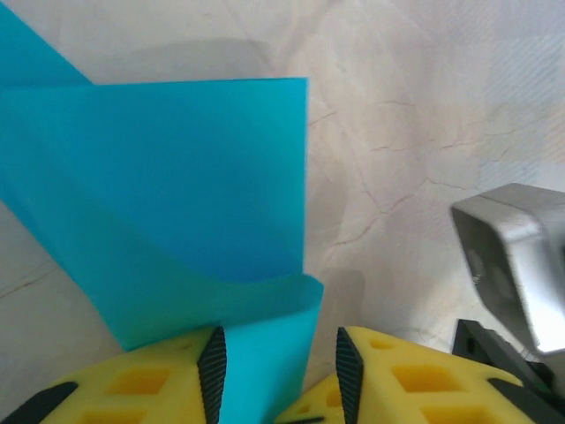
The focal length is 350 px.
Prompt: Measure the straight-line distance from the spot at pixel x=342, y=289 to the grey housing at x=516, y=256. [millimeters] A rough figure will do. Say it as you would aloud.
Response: Sixty-three millimetres

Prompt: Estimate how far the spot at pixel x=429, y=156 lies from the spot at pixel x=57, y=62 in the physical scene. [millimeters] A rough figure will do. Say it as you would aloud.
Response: One hundred forty-five millimetres

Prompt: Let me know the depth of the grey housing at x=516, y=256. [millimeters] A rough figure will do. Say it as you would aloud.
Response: Eighty-nine millimetres

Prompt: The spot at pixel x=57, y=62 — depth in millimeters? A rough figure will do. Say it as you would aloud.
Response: Sixty-three millimetres

